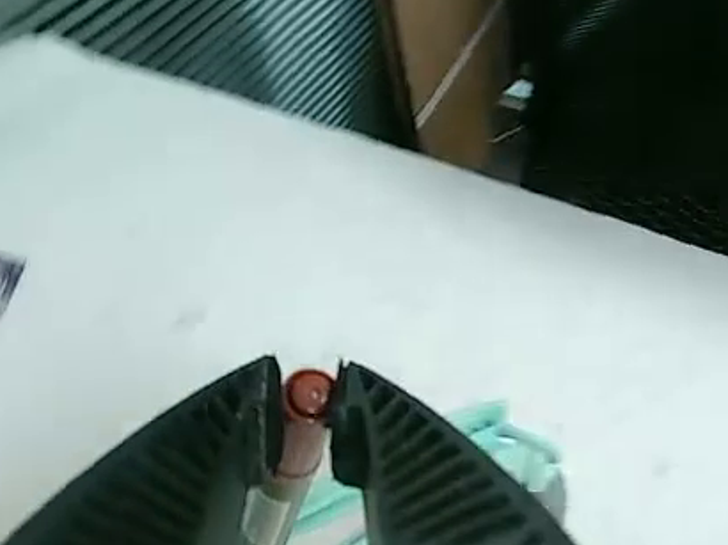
Input: Estimate how far from the lens the surface at <343, 29> is.
(1) 618.3 centimetres
(2) 129.7 centimetres
(3) 283.1 centimetres
Output: (2) 129.7 centimetres
Input: Quick one: depth of the surface at <348, 48>?
(1) 240.1 centimetres
(2) 132.9 centimetres
Output: (2) 132.9 centimetres
Input: How far do you reckon the surface at <624, 434> is from the surface at <348, 48>?
(1) 195.5 centimetres
(2) 51.4 centimetres
(3) 100.3 centimetres
Output: (3) 100.3 centimetres
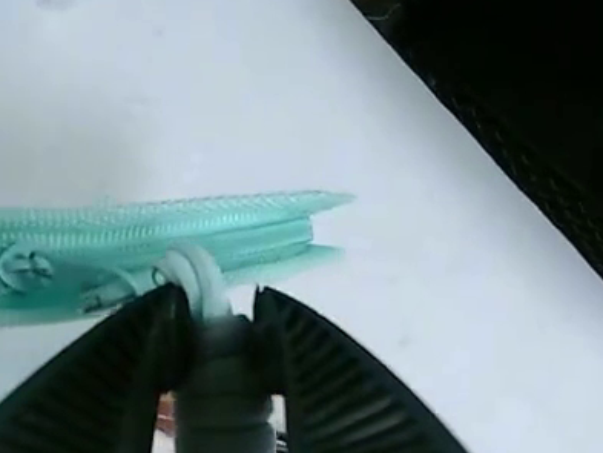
Input: Estimate how far from the lens the surface at <551, 115> is.
(1) 41.2 centimetres
(2) 63.1 centimetres
Output: (2) 63.1 centimetres
Input: Quick one: depth of the surface at <421, 353>?
(1) 23.3 centimetres
(2) 13.0 centimetres
(3) 41.7 centimetres
(4) 74.5 centimetres
Output: (3) 41.7 centimetres
Input: How far do you reckon the surface at <263, 235> is from the surface at <384, 430>?
(1) 16.1 centimetres
(2) 8.4 centimetres
(3) 4.3 centimetres
(4) 2.3 centimetres
Output: (2) 8.4 centimetres
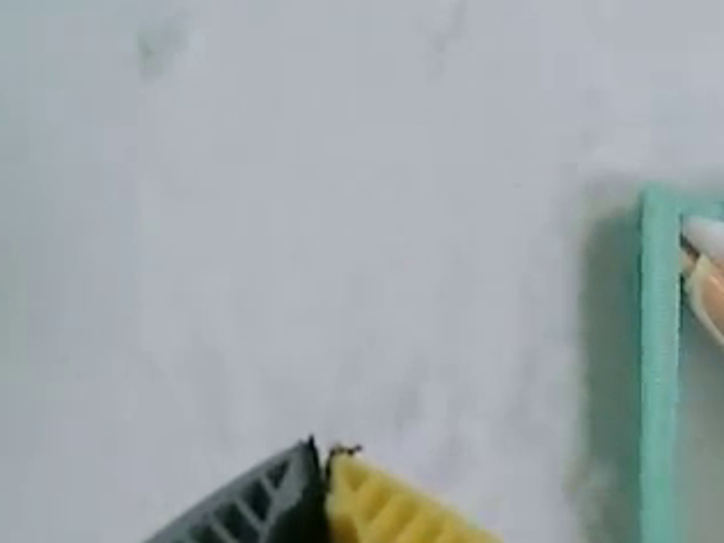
Input: Estimate how far from the lens the surface at <202, 255> is.
(1) 54.5 centimetres
(2) 32.4 centimetres
Output: (2) 32.4 centimetres
Input: Quick one: depth of the surface at <280, 335>?
(1) 16.3 centimetres
(2) 31.7 centimetres
Output: (2) 31.7 centimetres
Input: How far do you reckon the surface at <113, 342> is from the surface at <647, 170>?
(1) 29.8 centimetres
(2) 17.2 centimetres
Output: (2) 17.2 centimetres
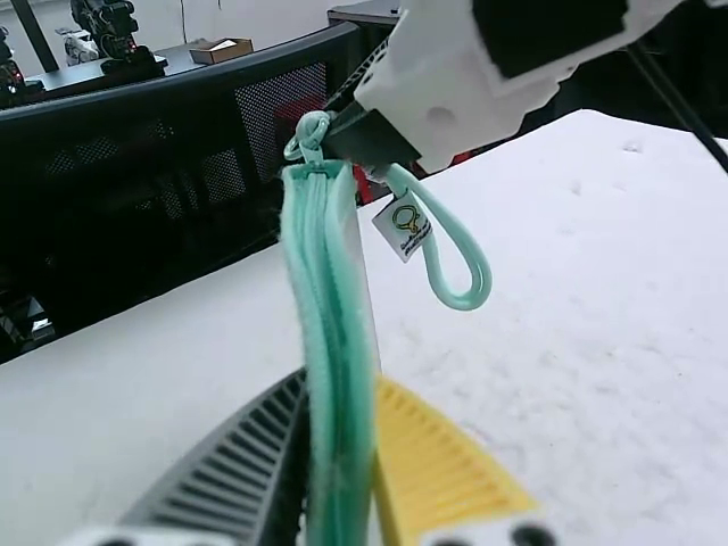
Input: Estimate how far from the lens the surface at <205, 88> is.
(1) 13.2 centimetres
(2) 33.0 centimetres
(3) 52.2 centimetres
(4) 20.9 centimetres
Output: (3) 52.2 centimetres
Input: Quick one: depth of the surface at <532, 323>?
(1) 25.2 centimetres
(2) 41.0 centimetres
(3) 66.6 centimetres
(4) 108.1 centimetres
Output: (2) 41.0 centimetres
Input: How far do you reckon the surface at <603, 485> is from the surface at <205, 88>?
(1) 48.5 centimetres
(2) 31.9 centimetres
(3) 20.9 centimetres
Output: (1) 48.5 centimetres
